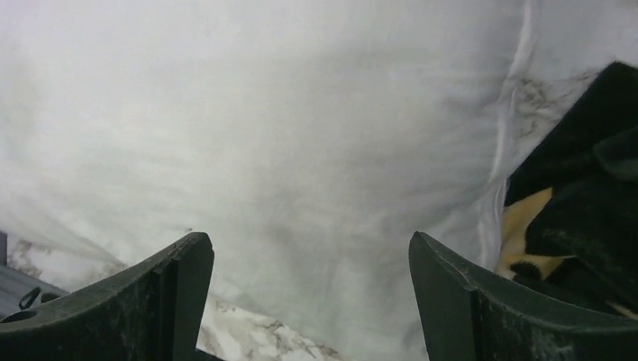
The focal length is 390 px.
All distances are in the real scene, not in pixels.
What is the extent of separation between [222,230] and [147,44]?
0.380ft

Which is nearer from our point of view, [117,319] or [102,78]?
[117,319]

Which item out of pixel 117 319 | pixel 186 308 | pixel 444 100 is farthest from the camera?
pixel 444 100

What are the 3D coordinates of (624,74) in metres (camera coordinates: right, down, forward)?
(0.225, -0.078, 0.283)

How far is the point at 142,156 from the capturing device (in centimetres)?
24.1

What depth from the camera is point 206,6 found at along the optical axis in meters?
0.205

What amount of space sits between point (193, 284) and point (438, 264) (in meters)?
0.078

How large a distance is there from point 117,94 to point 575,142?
32.8 centimetres

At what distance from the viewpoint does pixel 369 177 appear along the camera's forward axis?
20.6 centimetres

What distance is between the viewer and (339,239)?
22.0cm

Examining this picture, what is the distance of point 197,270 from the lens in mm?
132

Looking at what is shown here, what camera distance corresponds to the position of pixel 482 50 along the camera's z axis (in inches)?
7.49

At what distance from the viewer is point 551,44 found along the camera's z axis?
0.317m

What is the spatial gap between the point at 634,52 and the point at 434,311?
0.305 meters

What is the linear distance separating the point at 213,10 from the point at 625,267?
0.291m

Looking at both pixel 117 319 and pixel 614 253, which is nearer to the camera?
pixel 117 319

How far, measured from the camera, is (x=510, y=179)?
0.329 m

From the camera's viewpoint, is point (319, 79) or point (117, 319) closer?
point (117, 319)

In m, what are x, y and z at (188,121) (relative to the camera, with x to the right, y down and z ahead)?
(-0.074, -0.034, 0.225)

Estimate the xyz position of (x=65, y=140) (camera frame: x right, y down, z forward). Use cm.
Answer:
(-16.7, -2.6, 25.8)

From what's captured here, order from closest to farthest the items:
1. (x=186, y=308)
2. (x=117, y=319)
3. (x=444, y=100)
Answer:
(x=117, y=319) < (x=186, y=308) < (x=444, y=100)

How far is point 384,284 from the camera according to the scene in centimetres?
23.2

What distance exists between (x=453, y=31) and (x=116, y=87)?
7.64 inches
